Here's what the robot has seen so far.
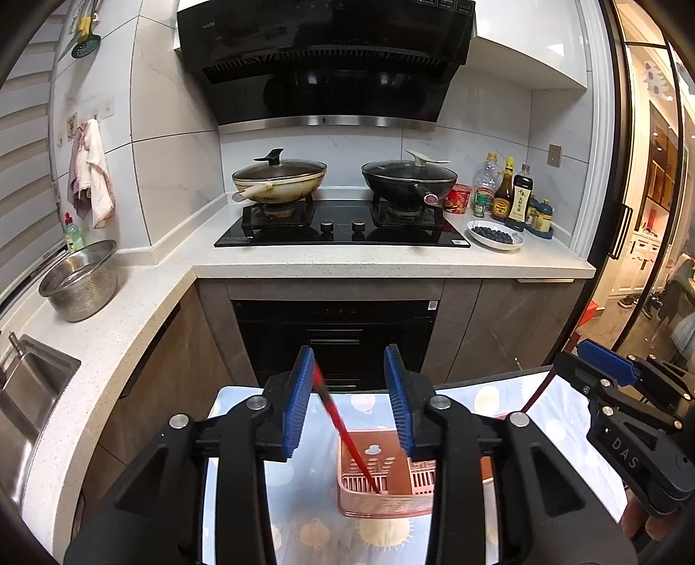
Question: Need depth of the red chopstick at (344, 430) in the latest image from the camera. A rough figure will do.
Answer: approximately 19 centimetres

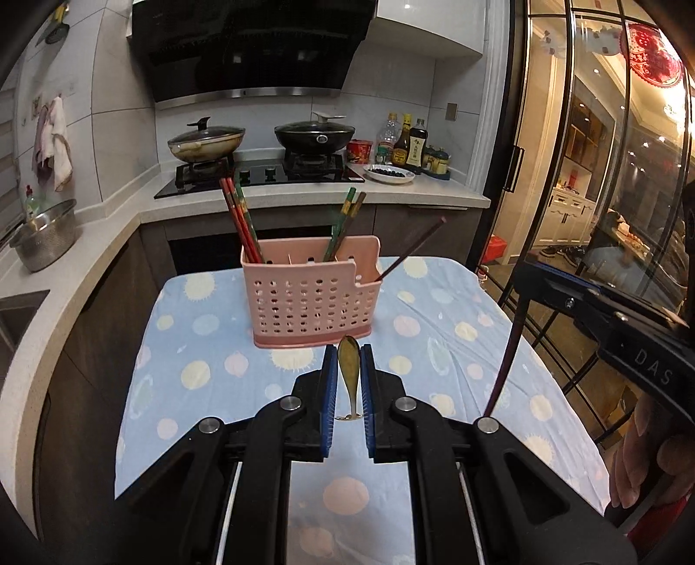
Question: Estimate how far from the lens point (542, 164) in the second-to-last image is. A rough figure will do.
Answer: approximately 90 centimetres

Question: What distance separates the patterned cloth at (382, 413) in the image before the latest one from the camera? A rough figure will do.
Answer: approximately 34 centimetres

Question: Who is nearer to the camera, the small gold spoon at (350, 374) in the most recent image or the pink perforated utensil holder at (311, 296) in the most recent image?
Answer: the small gold spoon

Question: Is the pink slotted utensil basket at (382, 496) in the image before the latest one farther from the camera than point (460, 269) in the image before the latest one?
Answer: no

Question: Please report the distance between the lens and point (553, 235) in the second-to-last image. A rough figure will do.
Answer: approximately 89 centimetres

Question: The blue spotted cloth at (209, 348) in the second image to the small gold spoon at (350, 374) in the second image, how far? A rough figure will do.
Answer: approximately 32 centimetres

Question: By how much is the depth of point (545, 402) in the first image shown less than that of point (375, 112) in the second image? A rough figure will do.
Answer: 85 centimetres

